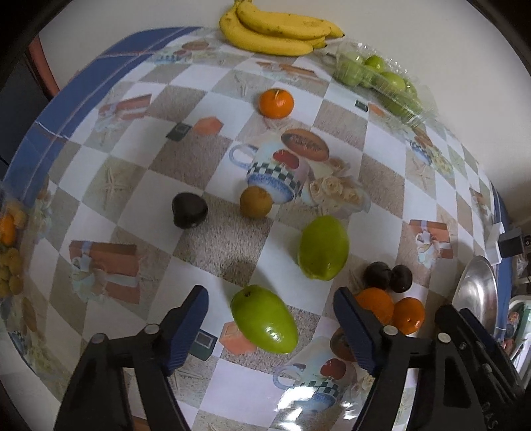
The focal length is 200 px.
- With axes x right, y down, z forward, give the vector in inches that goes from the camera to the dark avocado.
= (-2.3, -0.7, 5.6)
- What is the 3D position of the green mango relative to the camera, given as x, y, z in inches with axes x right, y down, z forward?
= (-0.1, 2.1, 4.7)
